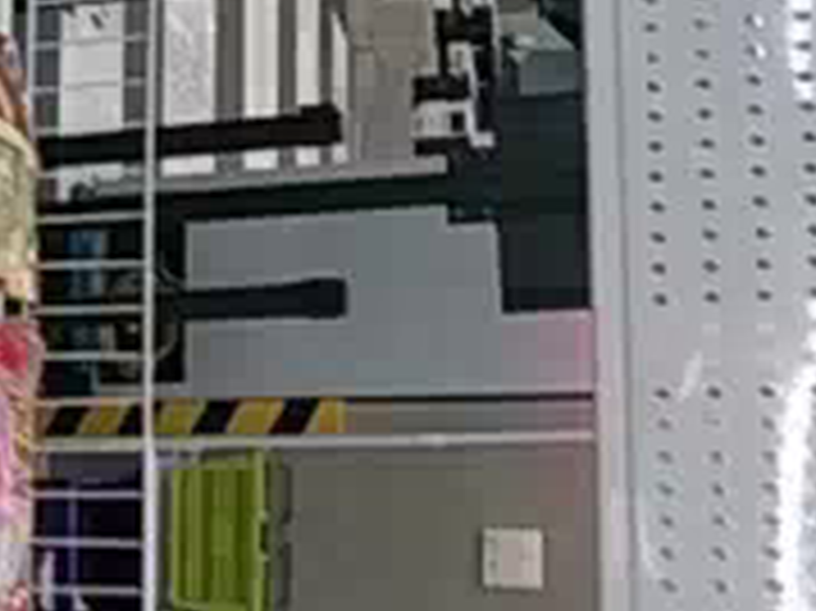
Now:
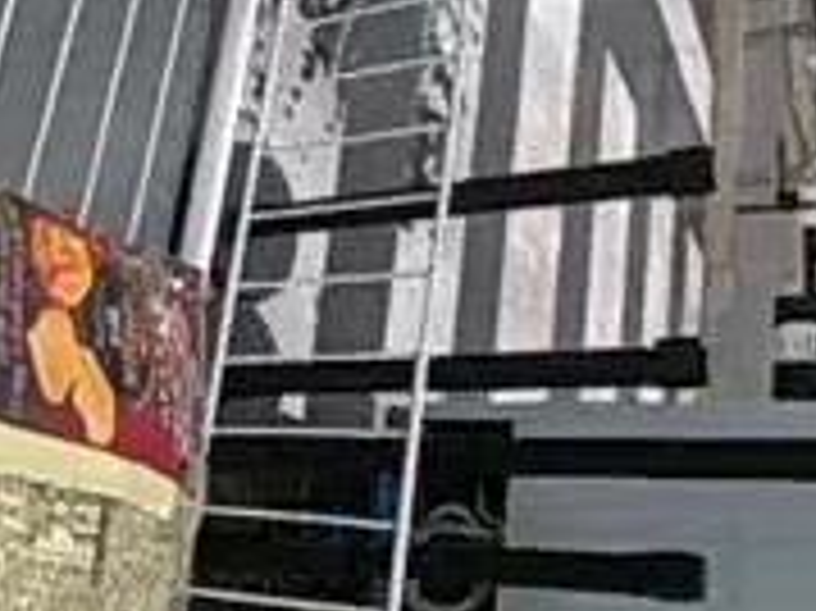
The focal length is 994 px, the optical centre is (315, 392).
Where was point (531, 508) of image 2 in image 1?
[207, 265]
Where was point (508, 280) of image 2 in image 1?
[169, 63]
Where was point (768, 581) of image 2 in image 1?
[397, 305]
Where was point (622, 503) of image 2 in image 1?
[283, 254]
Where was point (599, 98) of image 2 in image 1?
out of view
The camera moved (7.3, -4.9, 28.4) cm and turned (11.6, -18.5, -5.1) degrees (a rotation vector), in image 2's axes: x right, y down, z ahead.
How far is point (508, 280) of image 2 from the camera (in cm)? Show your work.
In image 1: (169, 63)
Lens distortion: small
Without the rotation = (169, 63) rotated by (-11.6, 18.5, 5.1) degrees = (513, 277)
Disparity in x = 513 - 508 = 5 px, too small to triangulate
Depth by eye ≈ 338.3 cm
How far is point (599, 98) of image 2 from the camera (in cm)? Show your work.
In image 1: out of view, so can't triangulate
Depth by eye ≈ 410.4 cm
